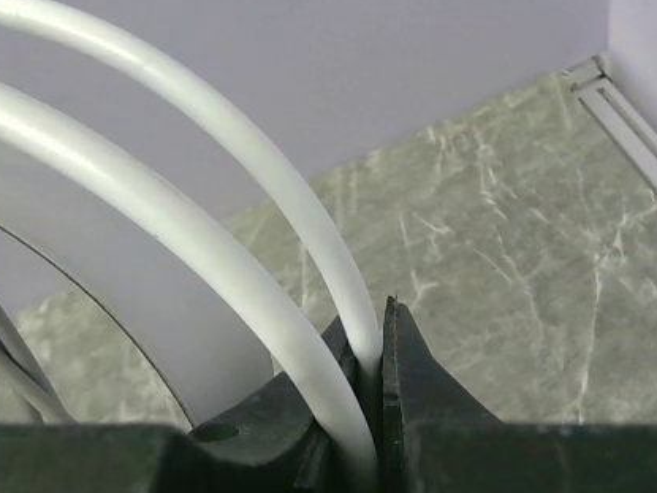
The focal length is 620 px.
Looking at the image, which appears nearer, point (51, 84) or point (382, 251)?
point (51, 84)

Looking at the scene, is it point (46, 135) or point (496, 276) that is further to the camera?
point (496, 276)

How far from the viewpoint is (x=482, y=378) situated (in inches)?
21.69

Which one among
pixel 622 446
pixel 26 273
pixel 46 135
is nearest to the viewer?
pixel 622 446

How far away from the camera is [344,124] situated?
27.21 inches

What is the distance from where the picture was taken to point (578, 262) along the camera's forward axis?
57.7 centimetres

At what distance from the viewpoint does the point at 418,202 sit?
672 millimetres

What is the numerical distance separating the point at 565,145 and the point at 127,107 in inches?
17.56

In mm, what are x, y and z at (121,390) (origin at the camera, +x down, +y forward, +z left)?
(148, 665, 211)

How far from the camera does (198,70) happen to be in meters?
0.593

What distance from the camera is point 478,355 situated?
1.843ft

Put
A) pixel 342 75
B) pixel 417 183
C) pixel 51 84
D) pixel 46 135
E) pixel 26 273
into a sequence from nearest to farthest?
pixel 46 135, pixel 51 84, pixel 342 75, pixel 417 183, pixel 26 273

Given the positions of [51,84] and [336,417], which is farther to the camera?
[51,84]

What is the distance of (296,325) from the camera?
8.5 centimetres

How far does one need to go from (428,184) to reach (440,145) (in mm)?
57

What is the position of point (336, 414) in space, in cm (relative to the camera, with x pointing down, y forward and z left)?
(2.3, 8.6, -0.1)

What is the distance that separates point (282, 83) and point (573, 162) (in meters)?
0.314

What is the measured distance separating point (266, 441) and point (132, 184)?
3.5 centimetres

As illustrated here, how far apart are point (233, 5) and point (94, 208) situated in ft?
1.636

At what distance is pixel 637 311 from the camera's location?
53.5cm

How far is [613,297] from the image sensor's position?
55.0 cm

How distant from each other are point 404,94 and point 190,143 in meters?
0.234

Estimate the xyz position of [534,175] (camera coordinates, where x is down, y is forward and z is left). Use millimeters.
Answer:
(-76, 645, -219)
